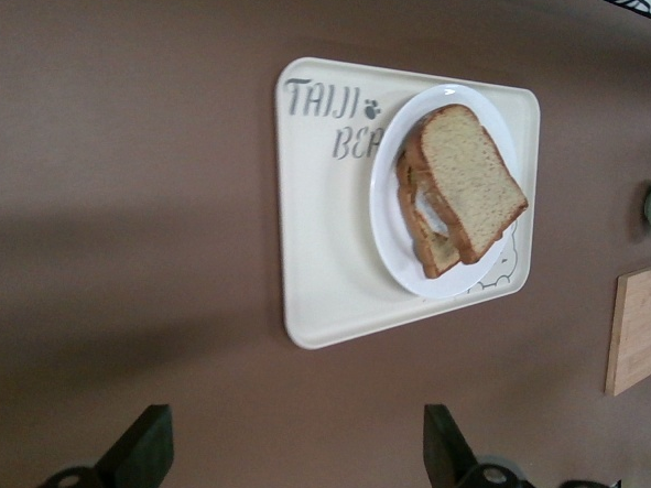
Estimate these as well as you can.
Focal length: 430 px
> What distance separates the spot at pixel 578,321 from the camera?
[1] 148.0 centimeters [2] 70.8 centimeters [3] 309.4 centimeters
[2]
> Find the distance between the spot at pixel 235,256 and the camera.
[1] 140.6 centimeters [2] 36.5 centimeters [3] 71.6 centimeters
[2]
> Estimate depth: the spot at pixel 491,447.
[1] 62.1 centimeters [2] 29.2 centimeters
[1]
> What's the range from the camera to the spot at pixel 246,485?
[1] 8.0 centimeters [2] 13.7 centimeters [3] 23.5 centimeters [4] 40.1 centimeters
[4]
> What depth would a depth sensor at the camera report for the spot at pixel 118,177?
[1] 30.9 centimeters [2] 63.6 centimeters
[1]
